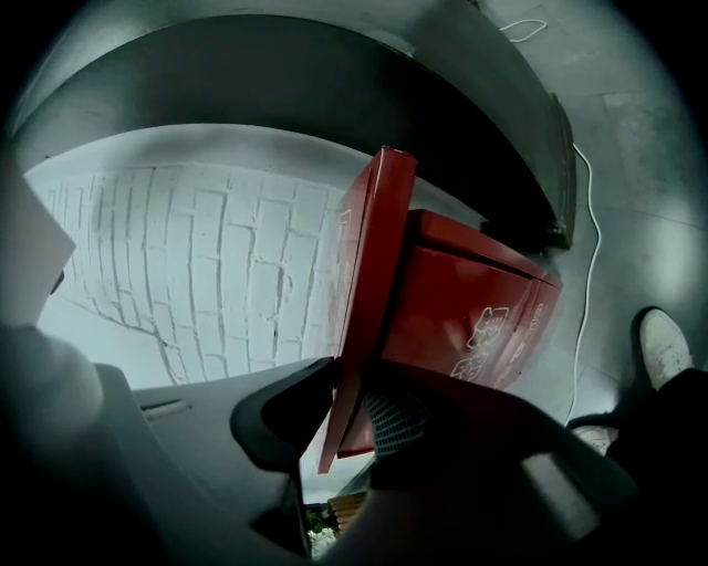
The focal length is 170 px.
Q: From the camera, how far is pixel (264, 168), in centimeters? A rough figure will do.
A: 23
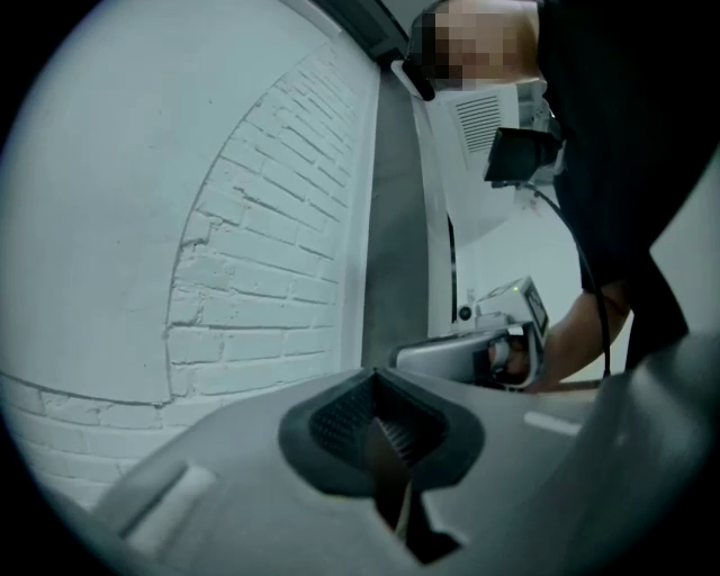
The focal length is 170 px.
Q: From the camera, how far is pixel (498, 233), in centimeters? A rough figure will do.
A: 236
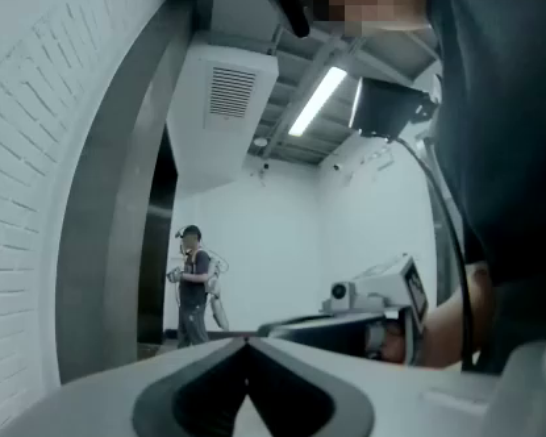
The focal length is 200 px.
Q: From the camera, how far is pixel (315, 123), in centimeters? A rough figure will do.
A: 313
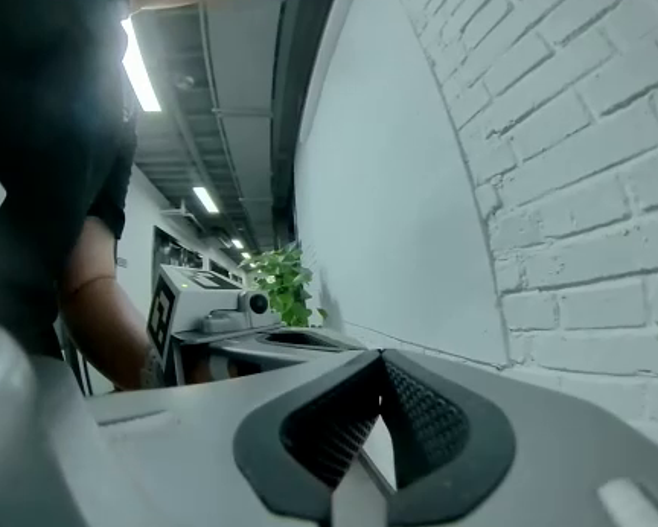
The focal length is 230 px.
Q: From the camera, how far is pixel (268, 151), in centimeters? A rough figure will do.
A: 281
